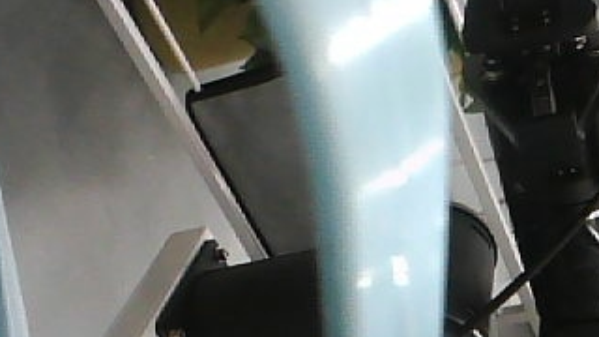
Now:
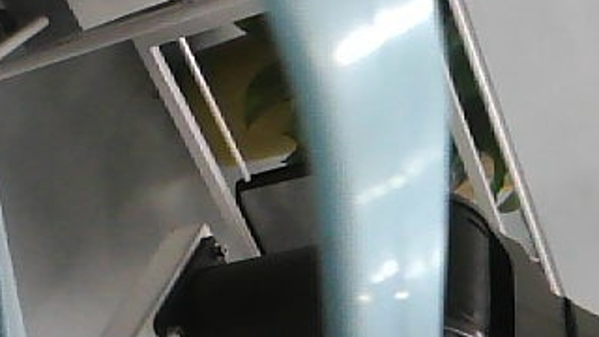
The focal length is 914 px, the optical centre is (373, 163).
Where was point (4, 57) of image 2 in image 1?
out of view
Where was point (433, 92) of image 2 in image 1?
moved
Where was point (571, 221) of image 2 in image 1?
hidden
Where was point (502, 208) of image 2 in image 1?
[468, 109]
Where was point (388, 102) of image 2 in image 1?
moved
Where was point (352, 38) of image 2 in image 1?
moved
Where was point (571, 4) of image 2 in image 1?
out of view
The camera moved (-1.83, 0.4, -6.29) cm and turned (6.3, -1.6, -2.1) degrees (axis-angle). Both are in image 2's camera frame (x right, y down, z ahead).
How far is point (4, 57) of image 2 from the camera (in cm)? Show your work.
Match in image 1: out of view, so can't triangulate
Depth by eye ≈ 136.5 cm
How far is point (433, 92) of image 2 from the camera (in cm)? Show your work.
Match in image 1: it moved, so can't triangulate
Depth by eye ≈ 8.0 cm
